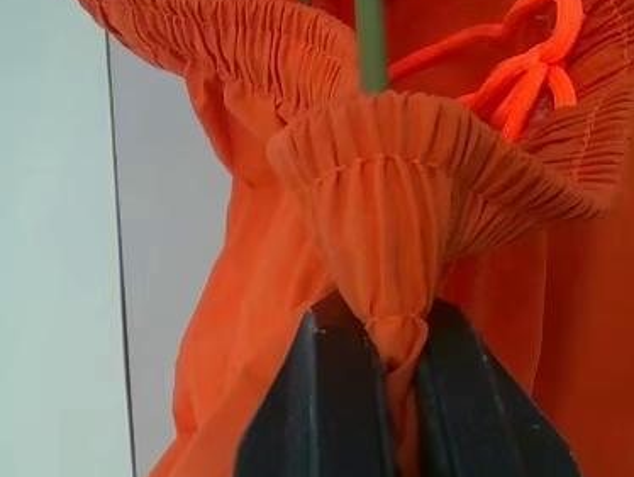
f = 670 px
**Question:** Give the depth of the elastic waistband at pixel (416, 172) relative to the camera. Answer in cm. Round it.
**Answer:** approx. 8 cm

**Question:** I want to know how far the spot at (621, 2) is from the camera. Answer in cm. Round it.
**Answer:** approx. 13 cm

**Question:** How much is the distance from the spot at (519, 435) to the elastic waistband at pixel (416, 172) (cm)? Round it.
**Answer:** approx. 3 cm

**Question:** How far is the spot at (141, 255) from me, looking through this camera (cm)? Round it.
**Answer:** approx. 35 cm

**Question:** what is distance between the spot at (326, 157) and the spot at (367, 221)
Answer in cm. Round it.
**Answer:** approx. 1 cm

